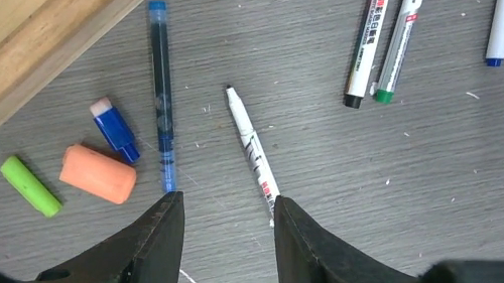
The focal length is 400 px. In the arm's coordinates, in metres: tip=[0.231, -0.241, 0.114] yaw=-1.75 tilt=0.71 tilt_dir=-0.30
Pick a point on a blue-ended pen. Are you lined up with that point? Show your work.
Blue-ended pen: at (157, 7)
Spot straight below the gripper: (212, 155)
Gap right in the picture ≈ -0.031 m
Gap up in the picture ≈ 0.086 m
Picture right, in the arm's axes = (cos(yaw), sin(yaw)) = (cos(-1.75), sin(-1.75)) = (-0.178, -0.984)
Picture up, in the arm's axes = (-sin(yaw), cos(yaw)) = (0.984, -0.178)
Move = gap right × picture right + gap up × picture up = -0.031 × (-0.178, -0.984) + 0.086 × (0.984, -0.178) = (0.090, 0.015) m
Target = tip + move = (0.231, -0.241) + (0.090, 0.015) = (0.321, -0.226) m
Length of the move = √(0.090² + 0.015²) = 0.091 m
Lined up (within 0.02 m)? 0.091 ≥ 0.02, so no
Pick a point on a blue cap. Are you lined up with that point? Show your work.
Blue cap: at (110, 121)
Spot straight below the gripper: (212, 155)
Gap right in the picture ≈ -0.059 m
Gap up in the picture ≈ 0.022 m
Picture right, in the arm's axes = (cos(yaw), sin(yaw)) = (cos(-1.75), sin(-1.75)) = (-0.178, -0.984)
Picture up, in the arm's axes = (-sin(yaw), cos(yaw)) = (0.984, -0.178)
Move = gap right × picture right + gap up × picture up = -0.059 × (-0.178, -0.984) + 0.022 × (0.984, -0.178) = (0.032, 0.054) m
Target = tip + move = (0.231, -0.241) + (0.032, 0.054) = (0.263, -0.187) m
Length of the move = √(0.032² + 0.054²) = 0.063 m
Lined up (within 0.02 m)? 0.063 ≥ 0.02, so no
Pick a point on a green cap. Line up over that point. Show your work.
Green cap: at (16, 173)
Spot straight below the gripper: (212, 155)
Gap right in the picture ≈ -0.115 m
Gap up in the picture ≈ -0.009 m
Picture right, in the arm's axes = (cos(yaw), sin(yaw)) = (cos(-1.75), sin(-1.75)) = (-0.178, -0.984)
Picture up, in the arm's axes = (-sin(yaw), cos(yaw)) = (0.984, -0.178)
Move = gap right × picture right + gap up × picture up = -0.115 × (-0.178, -0.984) + (-0.009) × (0.984, -0.178) = (0.012, 0.115) m
Target = tip + move = (0.231, -0.241) + (0.012, 0.115) = (0.243, -0.126) m
Length of the move = √(0.012² + 0.115²) = 0.116 m
Lined up already (within 0.02 m)? 0.116 ≥ 0.02, so no
